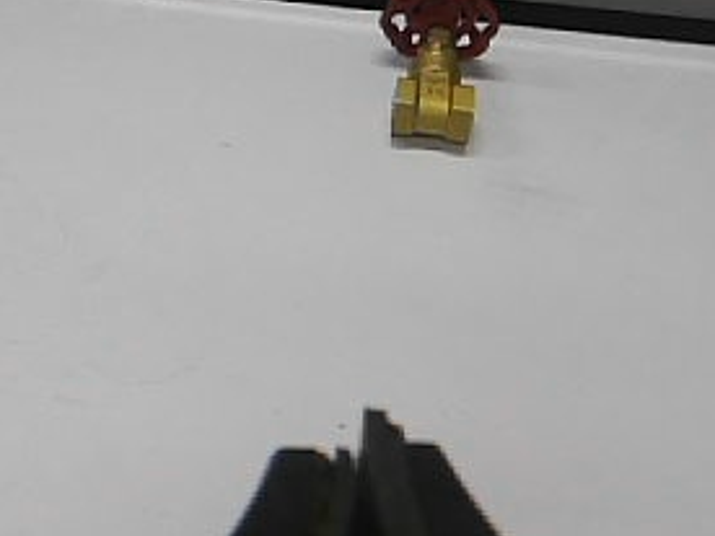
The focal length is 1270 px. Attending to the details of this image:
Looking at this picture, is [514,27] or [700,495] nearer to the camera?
[700,495]

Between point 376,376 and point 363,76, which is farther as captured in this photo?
point 363,76

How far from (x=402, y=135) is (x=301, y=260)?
0.089 meters

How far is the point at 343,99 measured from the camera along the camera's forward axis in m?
0.555

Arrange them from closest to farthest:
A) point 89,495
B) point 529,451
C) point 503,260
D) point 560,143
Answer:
point 89,495
point 529,451
point 503,260
point 560,143

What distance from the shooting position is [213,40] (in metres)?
0.579

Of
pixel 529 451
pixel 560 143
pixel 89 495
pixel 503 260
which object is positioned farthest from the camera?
pixel 560 143

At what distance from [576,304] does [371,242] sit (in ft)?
0.266

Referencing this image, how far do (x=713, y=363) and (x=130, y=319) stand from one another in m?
0.209

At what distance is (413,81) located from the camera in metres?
0.532

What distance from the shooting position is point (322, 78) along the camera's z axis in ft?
1.853

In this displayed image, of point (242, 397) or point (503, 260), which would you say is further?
point (503, 260)

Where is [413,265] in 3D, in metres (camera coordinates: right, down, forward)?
(0.021, -0.001, 0.483)

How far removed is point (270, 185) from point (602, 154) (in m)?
0.144

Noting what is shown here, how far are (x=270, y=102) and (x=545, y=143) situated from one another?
0.394ft

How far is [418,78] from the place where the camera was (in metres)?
0.535

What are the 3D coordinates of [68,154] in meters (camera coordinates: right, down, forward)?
(-0.117, -0.046, 0.512)

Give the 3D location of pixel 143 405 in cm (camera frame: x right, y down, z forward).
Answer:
(-7.1, 4.5, 42.1)

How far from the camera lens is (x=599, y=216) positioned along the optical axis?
51.3 cm

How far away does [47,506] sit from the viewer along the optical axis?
1.277 ft

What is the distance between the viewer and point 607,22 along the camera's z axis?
0.611m

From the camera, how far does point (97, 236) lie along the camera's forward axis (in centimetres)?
47.8

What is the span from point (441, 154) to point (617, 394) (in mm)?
140
